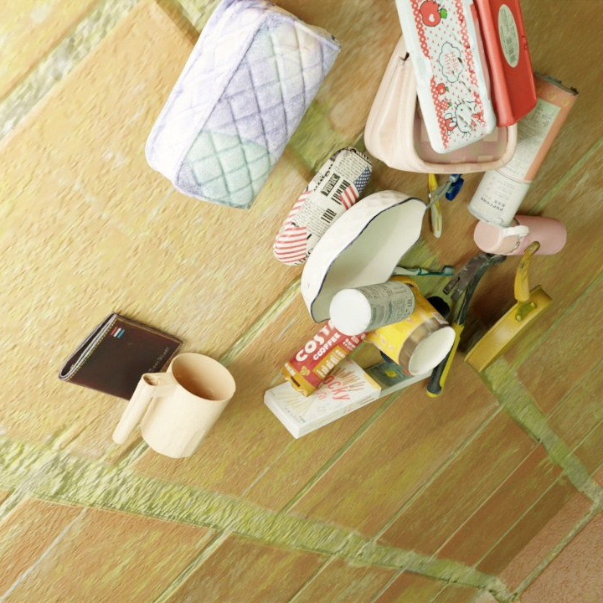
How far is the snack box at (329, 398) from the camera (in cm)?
113.9
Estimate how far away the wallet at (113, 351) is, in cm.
87.3
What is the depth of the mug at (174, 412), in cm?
92.7
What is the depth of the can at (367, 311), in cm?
100.0
